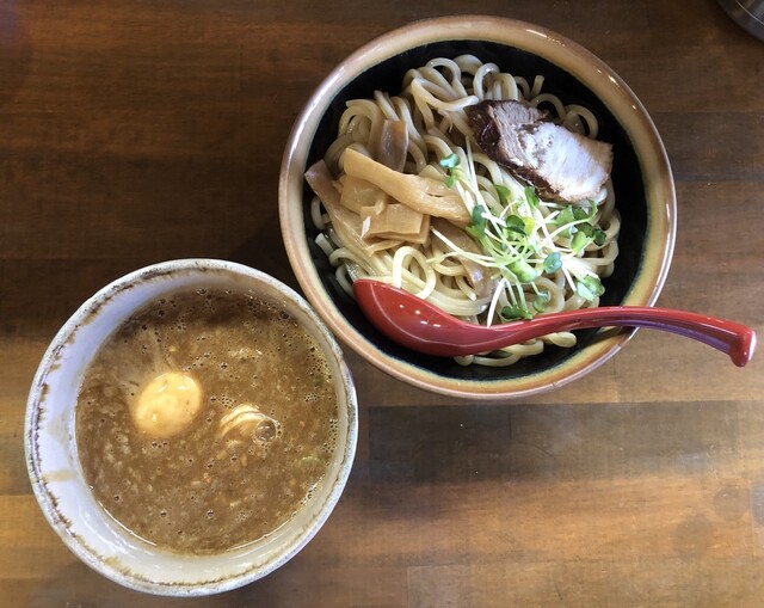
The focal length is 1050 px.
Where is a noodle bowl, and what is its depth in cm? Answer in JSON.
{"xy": [561, 98], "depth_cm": 58.4}
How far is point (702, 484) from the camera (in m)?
0.600
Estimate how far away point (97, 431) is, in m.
0.529
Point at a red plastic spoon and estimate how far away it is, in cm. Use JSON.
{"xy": [475, 339], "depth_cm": 54.1}
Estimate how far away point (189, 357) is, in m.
0.535
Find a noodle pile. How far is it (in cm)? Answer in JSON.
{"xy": [485, 217], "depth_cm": 54.3}
